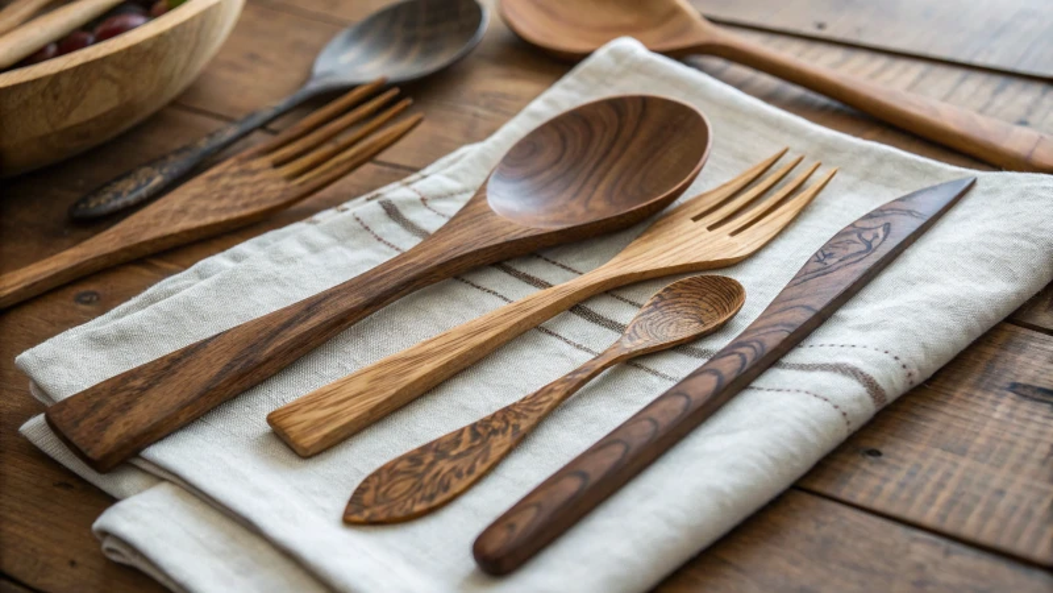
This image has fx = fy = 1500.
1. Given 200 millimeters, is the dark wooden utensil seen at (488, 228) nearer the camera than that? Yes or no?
No.
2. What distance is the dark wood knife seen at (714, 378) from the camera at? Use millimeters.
I'd estimate 414 millimeters.
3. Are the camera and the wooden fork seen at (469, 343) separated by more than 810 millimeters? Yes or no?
No.
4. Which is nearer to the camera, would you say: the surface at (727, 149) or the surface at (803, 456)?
The surface at (803, 456) is closer.
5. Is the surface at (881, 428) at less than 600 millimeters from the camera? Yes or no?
Yes.
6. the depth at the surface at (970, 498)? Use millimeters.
Estimated at 401 millimeters.
